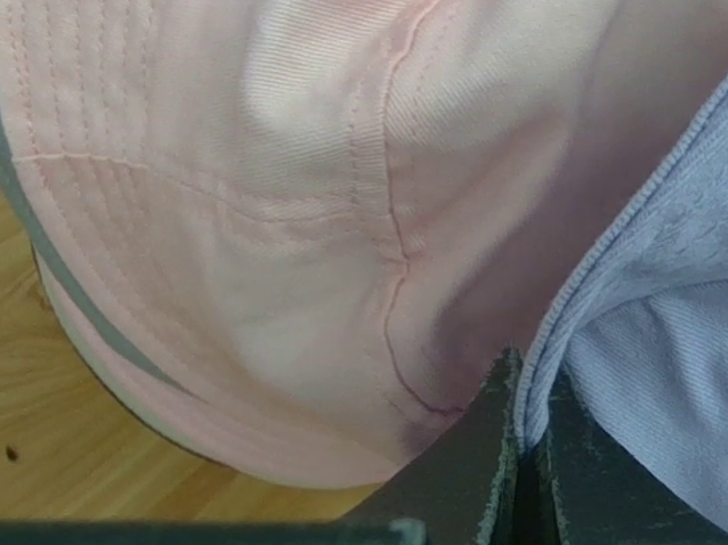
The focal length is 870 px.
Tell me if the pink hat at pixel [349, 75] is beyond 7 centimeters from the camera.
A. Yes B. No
A.
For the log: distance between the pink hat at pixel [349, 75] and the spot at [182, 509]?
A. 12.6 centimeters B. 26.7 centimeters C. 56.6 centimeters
B.
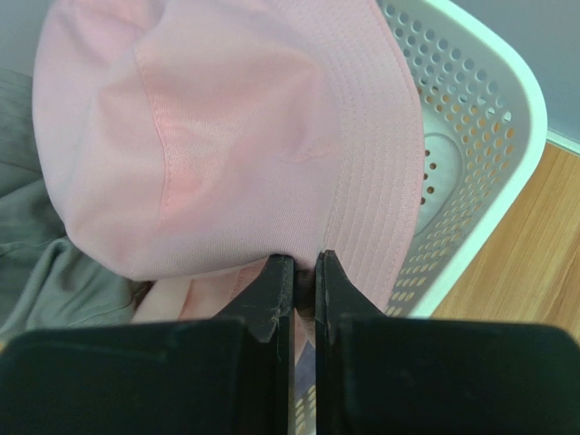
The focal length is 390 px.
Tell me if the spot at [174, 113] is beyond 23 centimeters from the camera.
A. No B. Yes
A.
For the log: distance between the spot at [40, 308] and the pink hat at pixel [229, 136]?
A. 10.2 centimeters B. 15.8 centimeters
B.
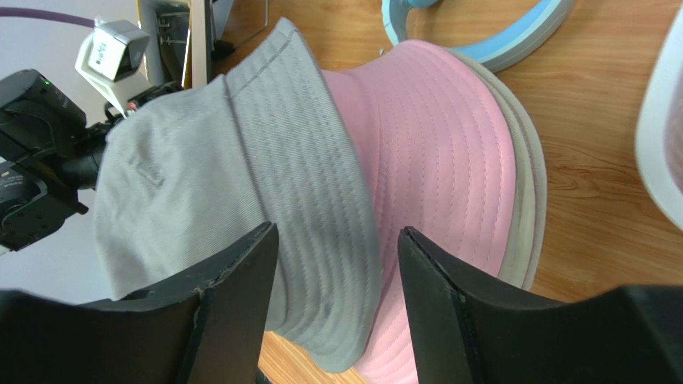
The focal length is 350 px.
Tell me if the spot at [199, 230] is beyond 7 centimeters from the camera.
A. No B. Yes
B.
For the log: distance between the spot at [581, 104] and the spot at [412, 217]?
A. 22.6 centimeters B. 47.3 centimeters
A.
